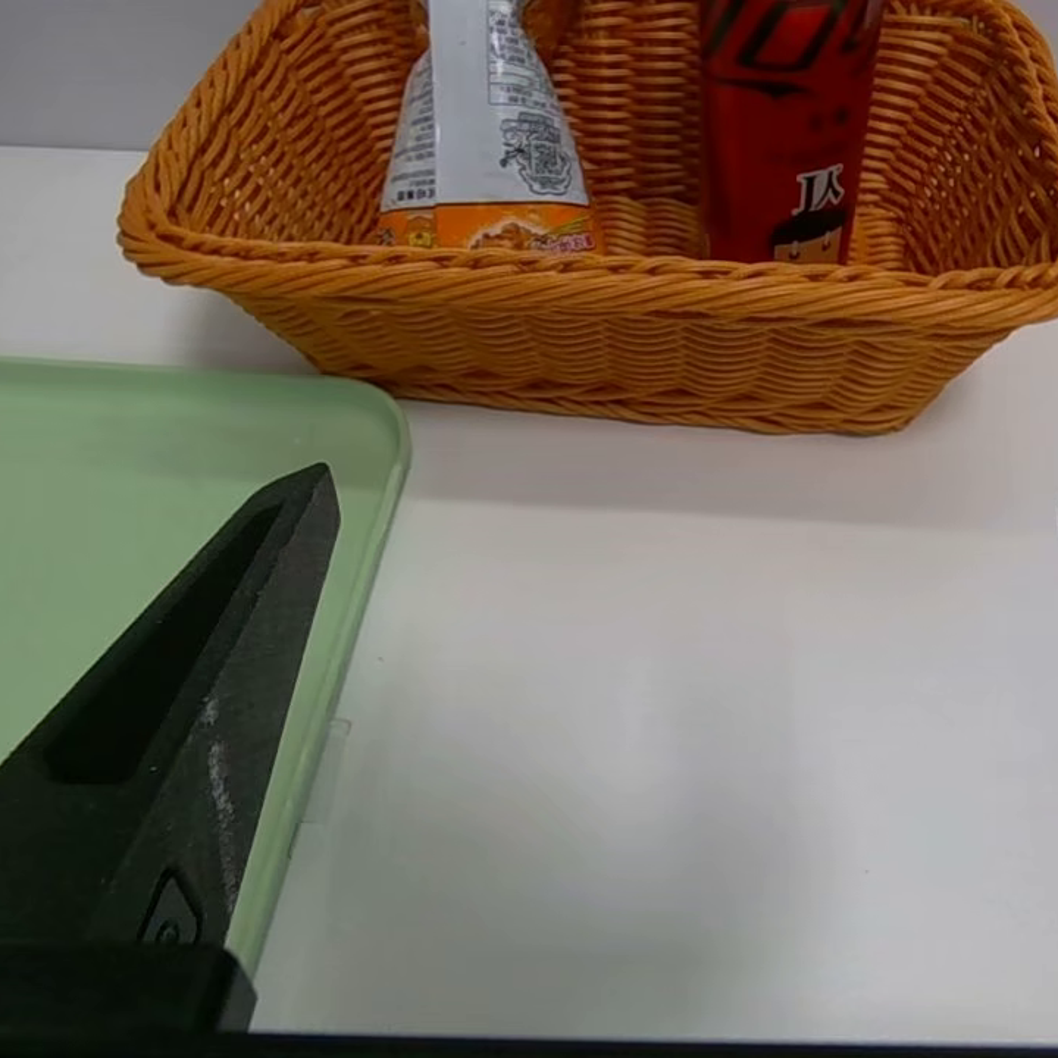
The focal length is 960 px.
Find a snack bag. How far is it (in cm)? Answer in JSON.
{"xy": [786, 60], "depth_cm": 28.1}
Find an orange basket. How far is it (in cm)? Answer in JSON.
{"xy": [648, 335], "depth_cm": 28.8}
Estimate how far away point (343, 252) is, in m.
0.27
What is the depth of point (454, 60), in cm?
30.6
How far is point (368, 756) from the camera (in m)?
0.27
